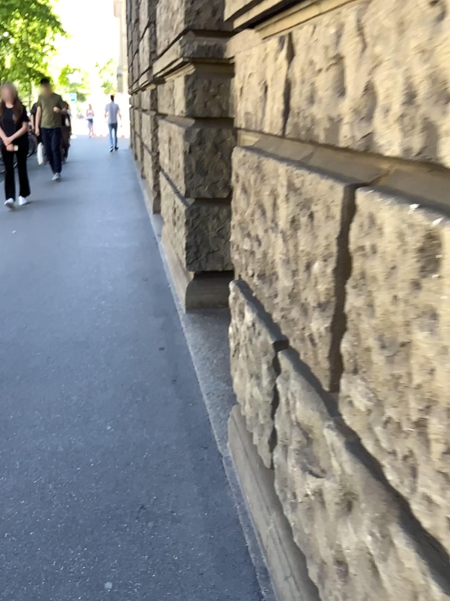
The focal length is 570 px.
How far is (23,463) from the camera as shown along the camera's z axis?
7.69 ft

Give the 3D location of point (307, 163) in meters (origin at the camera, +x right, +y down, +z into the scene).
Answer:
(0.21, -0.35, 1.47)

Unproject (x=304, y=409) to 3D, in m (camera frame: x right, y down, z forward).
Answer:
(0.19, 0.26, 1.39)

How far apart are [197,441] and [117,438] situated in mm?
352

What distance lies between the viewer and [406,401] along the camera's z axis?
87 cm

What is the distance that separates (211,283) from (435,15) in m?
3.29

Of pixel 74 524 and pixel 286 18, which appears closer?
pixel 286 18

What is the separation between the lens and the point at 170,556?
73.6 inches

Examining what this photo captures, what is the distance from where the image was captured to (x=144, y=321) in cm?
393

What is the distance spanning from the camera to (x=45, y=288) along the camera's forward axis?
4.57m

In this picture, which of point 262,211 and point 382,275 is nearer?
point 382,275

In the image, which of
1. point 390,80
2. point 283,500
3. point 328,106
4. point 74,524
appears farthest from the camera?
point 74,524

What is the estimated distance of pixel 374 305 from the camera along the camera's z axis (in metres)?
0.97

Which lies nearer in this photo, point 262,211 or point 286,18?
point 286,18

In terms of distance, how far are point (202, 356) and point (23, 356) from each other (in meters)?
1.04

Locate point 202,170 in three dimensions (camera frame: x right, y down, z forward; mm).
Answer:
(-145, -855, 3780)

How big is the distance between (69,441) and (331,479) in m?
1.57

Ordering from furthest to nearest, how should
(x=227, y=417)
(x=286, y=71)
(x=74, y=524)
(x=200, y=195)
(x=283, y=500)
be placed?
1. (x=200, y=195)
2. (x=227, y=417)
3. (x=74, y=524)
4. (x=283, y=500)
5. (x=286, y=71)

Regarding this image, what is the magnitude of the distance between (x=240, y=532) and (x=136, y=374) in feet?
4.40

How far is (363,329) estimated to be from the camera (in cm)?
101

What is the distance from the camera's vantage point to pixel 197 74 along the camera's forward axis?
371cm

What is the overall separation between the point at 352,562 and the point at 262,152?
3.88 feet

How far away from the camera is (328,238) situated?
3.83 ft
